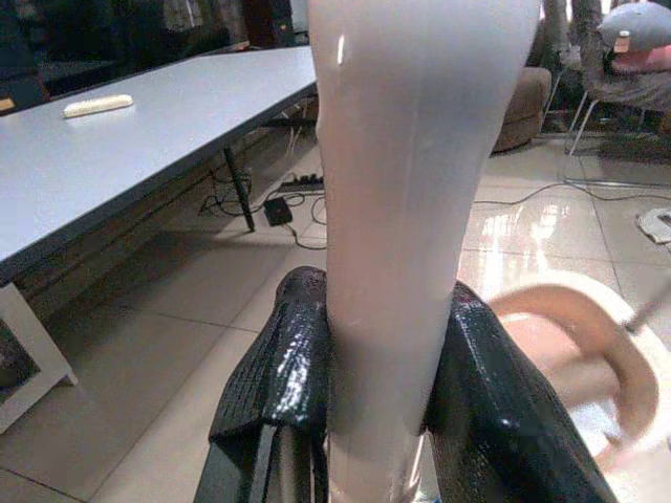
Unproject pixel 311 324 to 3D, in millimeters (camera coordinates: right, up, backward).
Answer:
(-4, -11, -67)

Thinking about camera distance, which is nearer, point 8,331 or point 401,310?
point 401,310

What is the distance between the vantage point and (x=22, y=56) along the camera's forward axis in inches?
40.68

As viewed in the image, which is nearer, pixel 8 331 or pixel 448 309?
pixel 448 309

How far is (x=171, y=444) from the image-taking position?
0.937 meters

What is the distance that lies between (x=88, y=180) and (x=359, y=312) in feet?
1.793

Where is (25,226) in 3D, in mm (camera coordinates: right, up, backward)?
(-311, 25, -420)

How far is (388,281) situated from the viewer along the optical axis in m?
0.061

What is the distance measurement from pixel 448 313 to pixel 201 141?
22.74 inches

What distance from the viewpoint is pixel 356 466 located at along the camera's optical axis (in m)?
0.082

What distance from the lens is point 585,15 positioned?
1.417 meters

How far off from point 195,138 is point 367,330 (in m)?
0.596

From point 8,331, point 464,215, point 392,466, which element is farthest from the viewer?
point 8,331

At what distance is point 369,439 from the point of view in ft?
0.254

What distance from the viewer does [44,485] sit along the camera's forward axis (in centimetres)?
89.8

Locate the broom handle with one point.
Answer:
[418, 157]

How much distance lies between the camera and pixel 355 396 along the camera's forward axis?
0.237 ft
